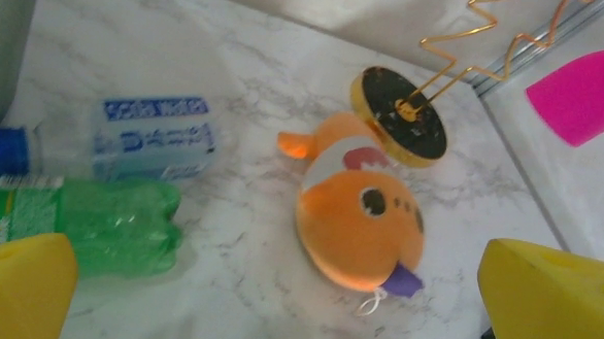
1. Swinging the camera to the left, is the green plastic bottle @ 122,232 lost from view later or earlier than the middle of the current shot?
later
2. If you traced a finger across the picture starting from its left side, would it hit the green plastic bottle @ 122,232 after the orange toy @ 360,222?
no
